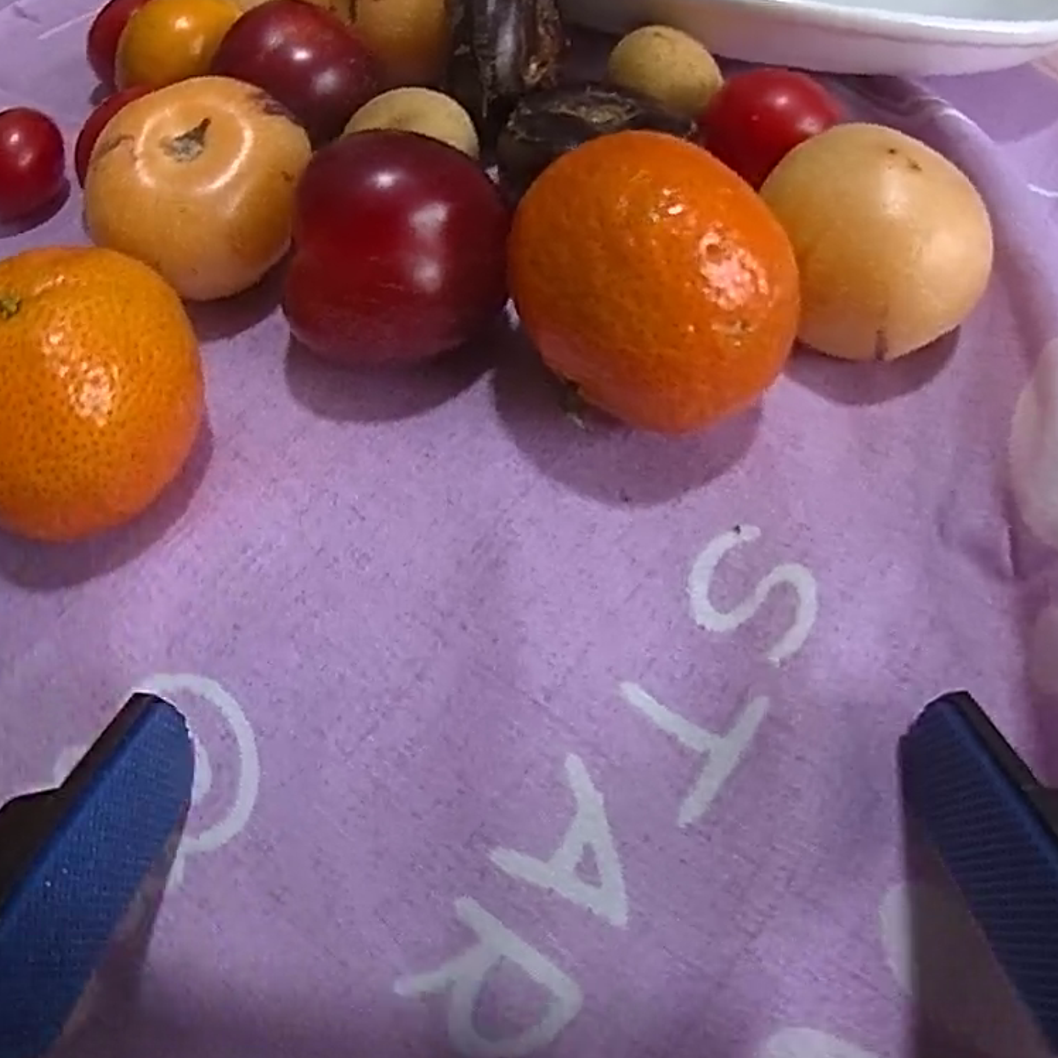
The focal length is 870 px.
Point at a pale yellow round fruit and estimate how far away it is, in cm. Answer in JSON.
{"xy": [887, 231], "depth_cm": 13.6}
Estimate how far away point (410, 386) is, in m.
0.15
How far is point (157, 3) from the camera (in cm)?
18.2
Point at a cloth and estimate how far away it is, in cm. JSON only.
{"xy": [549, 1009], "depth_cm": 9.4}
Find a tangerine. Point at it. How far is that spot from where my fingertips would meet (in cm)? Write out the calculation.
Where the fingertips would meet: at (556, 702), depth: about 12.9 cm
Tangerine: at (651, 275), depth: about 11.5 cm
Forward = object depth - fingertip depth = 11.5 - 12.9 = -1.4 cm
Right of the fingertips: about 1.3 cm
Down from the fingertips: about -6.2 cm
Total distance = sqrt(forward^2 + right^2 + down^2) = sqrt((-1.4)^2 + 1.3^2 + (-6.2)^2) = 6.5 cm
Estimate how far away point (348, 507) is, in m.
0.14
